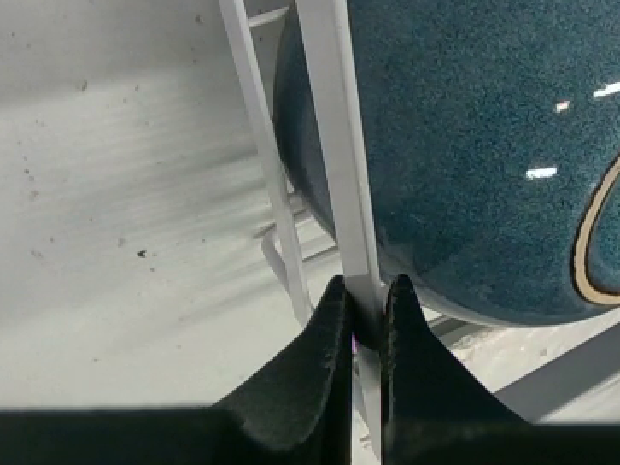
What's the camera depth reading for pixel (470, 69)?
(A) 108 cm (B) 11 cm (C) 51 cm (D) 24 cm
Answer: B
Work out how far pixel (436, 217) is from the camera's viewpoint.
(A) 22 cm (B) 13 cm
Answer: B
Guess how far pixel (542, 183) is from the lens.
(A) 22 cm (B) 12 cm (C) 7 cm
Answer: B
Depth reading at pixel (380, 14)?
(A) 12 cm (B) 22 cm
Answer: A
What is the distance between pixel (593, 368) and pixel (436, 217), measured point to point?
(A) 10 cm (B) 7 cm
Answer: A
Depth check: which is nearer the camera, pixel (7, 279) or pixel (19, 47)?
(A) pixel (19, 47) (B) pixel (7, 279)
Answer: A
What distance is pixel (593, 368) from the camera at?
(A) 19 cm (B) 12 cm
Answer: A
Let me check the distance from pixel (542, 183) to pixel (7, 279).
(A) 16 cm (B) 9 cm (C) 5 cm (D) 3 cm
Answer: A
